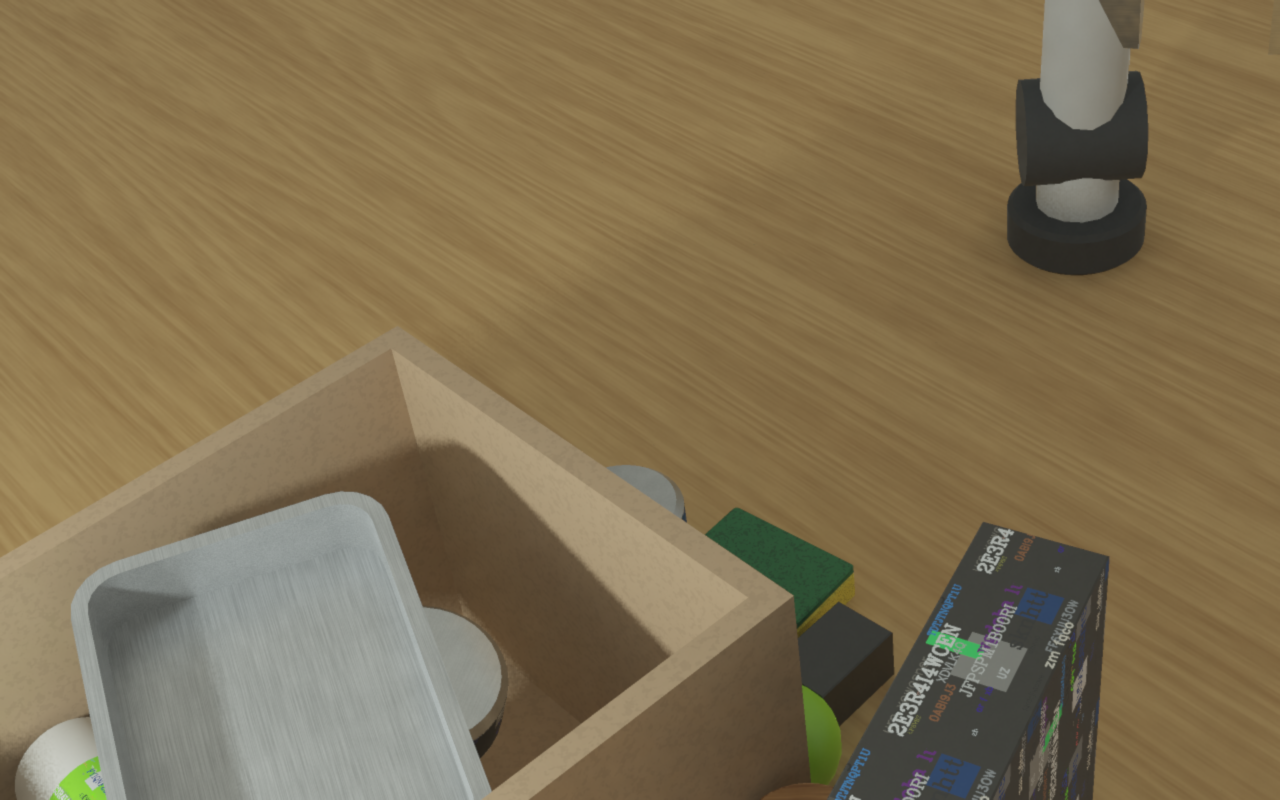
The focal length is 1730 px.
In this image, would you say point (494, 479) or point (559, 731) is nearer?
point (494, 479)

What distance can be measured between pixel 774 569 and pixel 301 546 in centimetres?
30.5

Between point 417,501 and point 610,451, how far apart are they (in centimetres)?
21.8

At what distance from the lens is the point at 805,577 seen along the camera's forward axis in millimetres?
1024

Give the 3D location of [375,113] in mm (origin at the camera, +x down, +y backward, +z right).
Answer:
(-260, -1573, -240)

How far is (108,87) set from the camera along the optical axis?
167.7 centimetres

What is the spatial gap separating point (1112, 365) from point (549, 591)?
1.527 ft

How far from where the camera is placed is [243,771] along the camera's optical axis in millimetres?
784

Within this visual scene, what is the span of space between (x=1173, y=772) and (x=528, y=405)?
510 millimetres

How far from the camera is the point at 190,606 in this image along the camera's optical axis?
84.9 cm

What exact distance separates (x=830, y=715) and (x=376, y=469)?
10.98 inches

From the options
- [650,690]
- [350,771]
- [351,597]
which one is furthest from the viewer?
[351,597]

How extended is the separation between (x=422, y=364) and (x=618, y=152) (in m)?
0.60

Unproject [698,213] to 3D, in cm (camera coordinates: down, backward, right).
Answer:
(-14.9, -138.3, 4.7)

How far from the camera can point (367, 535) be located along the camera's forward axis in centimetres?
85.8

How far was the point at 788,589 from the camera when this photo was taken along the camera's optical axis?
1018mm

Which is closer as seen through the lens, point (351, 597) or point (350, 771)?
point (350, 771)

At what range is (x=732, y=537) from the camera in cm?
105.7

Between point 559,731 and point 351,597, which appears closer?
point 351,597

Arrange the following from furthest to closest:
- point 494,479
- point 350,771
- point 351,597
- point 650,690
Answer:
point 494,479
point 351,597
point 350,771
point 650,690

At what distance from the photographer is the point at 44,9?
183.4cm

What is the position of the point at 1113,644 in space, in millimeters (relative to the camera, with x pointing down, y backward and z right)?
(140, -990, 270)

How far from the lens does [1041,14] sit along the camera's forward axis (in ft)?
5.13
